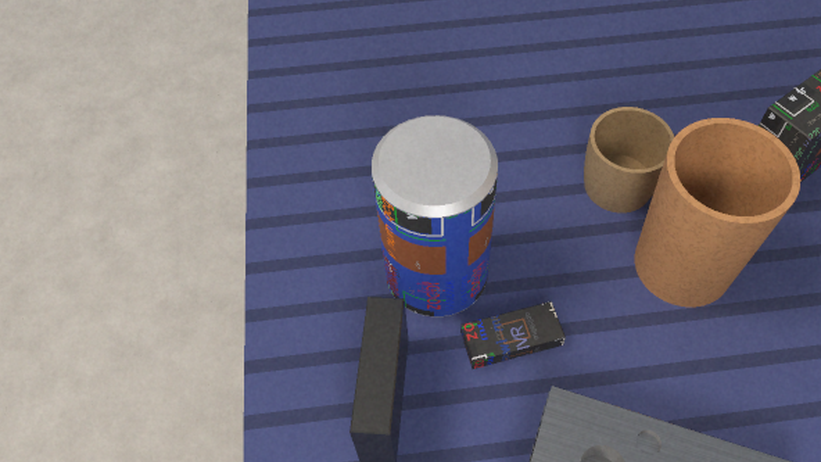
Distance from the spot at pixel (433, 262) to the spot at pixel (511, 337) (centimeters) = 7.7
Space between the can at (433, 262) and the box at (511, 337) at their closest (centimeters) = 1.2
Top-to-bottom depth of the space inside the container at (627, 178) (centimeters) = 4.4
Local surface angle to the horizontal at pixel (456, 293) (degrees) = 90
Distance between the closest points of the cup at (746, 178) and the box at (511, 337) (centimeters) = 6.4
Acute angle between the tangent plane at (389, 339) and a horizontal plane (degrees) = 0
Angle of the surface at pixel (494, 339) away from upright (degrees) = 90
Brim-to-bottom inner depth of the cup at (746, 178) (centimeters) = 9.6
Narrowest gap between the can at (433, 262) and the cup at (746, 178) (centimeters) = 9.2
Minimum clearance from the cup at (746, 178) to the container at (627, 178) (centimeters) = 1.2
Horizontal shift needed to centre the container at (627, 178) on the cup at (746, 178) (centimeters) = 7.2
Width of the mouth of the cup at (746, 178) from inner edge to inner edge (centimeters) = 6.2
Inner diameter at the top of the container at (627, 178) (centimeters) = 4.9
